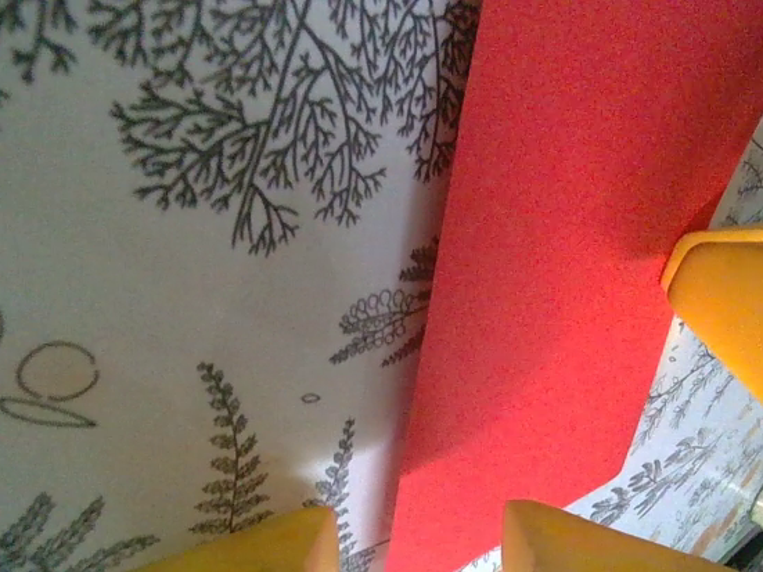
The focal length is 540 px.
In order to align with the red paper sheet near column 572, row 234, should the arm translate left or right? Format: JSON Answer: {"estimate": "right"}
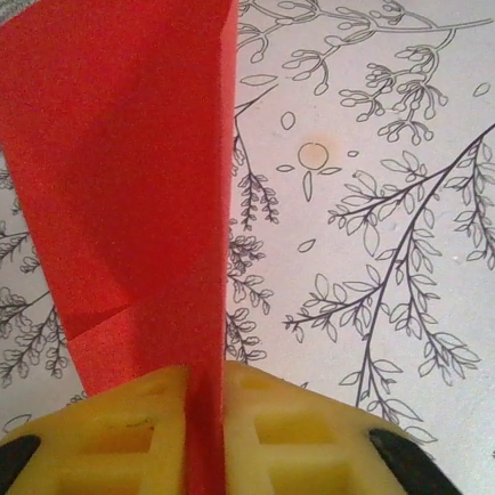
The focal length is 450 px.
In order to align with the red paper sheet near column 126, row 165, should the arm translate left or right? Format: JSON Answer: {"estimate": "left"}
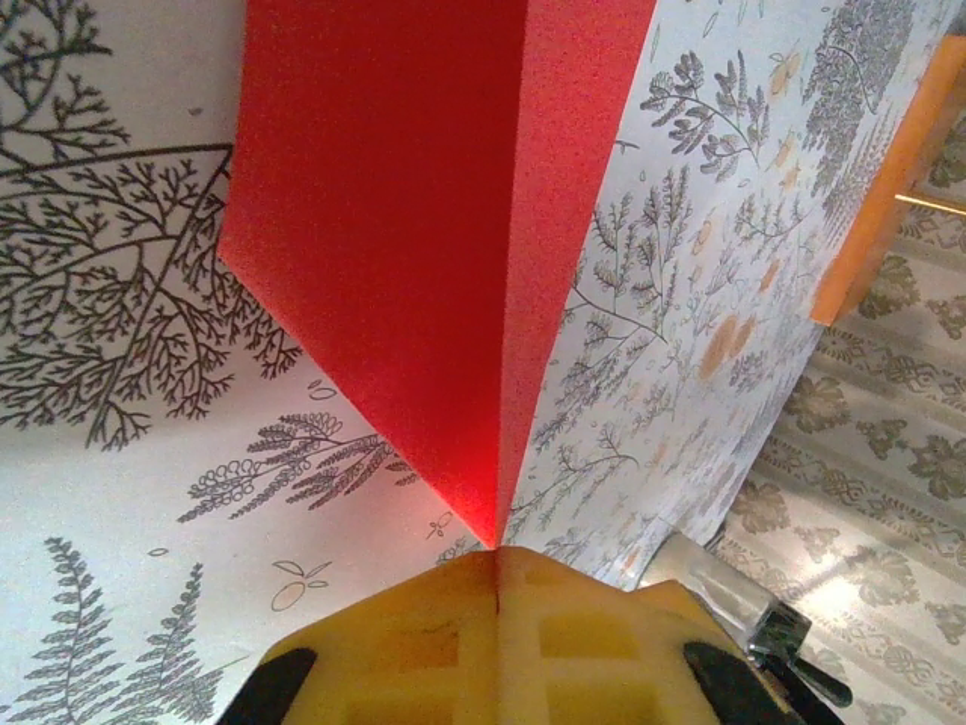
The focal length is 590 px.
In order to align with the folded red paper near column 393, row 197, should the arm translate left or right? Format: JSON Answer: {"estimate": "left"}
